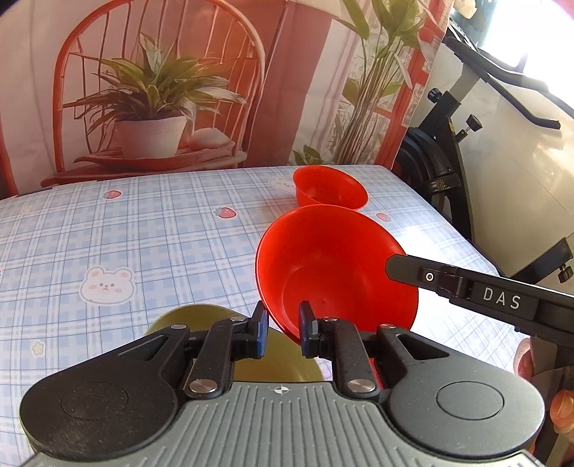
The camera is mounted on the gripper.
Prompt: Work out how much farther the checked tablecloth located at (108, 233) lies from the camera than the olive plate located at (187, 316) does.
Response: 9.5cm

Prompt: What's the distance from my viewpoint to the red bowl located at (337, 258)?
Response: 20.3cm

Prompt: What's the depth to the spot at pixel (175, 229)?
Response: 32.2cm

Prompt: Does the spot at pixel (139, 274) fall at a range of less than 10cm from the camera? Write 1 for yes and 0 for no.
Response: 0

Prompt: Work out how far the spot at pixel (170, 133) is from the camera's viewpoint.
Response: 45.2cm

